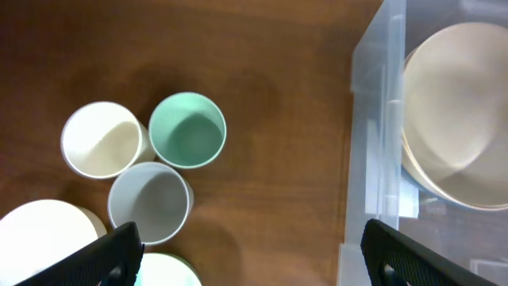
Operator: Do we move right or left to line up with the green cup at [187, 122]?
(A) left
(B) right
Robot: (A)
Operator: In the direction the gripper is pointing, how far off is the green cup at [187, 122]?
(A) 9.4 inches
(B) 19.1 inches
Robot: (A)
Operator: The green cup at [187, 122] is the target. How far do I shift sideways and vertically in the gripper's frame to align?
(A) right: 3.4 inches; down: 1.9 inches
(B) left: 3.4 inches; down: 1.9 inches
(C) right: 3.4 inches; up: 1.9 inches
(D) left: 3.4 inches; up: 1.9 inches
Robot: (B)
